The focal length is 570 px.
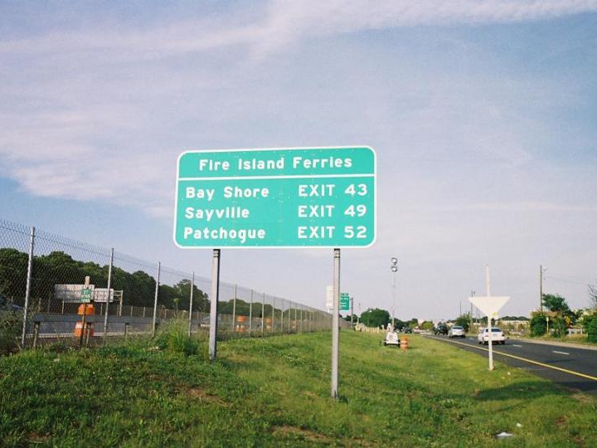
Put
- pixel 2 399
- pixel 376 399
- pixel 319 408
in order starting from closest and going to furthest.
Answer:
1. pixel 2 399
2. pixel 319 408
3. pixel 376 399

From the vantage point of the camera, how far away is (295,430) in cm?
899

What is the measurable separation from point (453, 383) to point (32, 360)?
15.0 meters

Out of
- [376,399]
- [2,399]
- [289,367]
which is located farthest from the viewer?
[289,367]

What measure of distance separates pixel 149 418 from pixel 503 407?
10.00 meters

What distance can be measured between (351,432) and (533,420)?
17.6 feet

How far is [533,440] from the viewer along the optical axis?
10720mm

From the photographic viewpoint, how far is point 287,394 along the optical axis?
11.5 m

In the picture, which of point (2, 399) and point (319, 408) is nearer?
point (2, 399)

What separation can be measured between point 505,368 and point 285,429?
16527 millimetres

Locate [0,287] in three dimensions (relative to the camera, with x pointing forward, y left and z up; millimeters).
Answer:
(10546, 5522, -1175)

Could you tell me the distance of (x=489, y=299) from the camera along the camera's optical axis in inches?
815

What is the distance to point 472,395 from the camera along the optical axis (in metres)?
17.3

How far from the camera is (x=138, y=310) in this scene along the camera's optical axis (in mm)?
17486

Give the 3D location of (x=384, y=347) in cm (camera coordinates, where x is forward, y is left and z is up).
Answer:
(4016, -598, -859)

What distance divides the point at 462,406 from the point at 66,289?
10397 millimetres

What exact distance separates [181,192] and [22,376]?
666 cm

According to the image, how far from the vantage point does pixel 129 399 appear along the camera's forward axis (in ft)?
28.3

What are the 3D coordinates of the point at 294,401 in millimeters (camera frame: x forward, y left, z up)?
(10883, 72, -3371)

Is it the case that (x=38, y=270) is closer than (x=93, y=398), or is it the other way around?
(x=93, y=398)

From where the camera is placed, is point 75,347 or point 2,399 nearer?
point 2,399

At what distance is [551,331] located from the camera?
63.5 m

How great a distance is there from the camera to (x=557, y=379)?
19.2m
